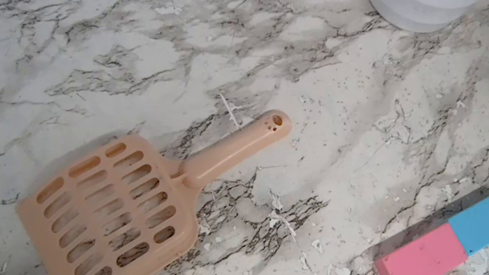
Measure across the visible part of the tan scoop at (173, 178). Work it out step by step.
True size ~ 18.8 cm
Edges: (43, 262), (280, 111)
Apparent size = sqrt((280 - 43)**2 + (262 - 111)**2) = 281 px
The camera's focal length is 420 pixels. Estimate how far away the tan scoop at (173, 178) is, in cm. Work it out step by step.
Depth = focal length * true size / apparent size = 420 * 18.8 / 281 = 28.1 cm
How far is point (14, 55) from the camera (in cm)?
31.6
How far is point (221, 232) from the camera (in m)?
0.295
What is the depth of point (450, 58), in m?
0.378
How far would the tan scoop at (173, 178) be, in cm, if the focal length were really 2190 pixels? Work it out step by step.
Depth = focal length * true size / apparent size = 2190 * 18.8 / 281 = 146.5 cm
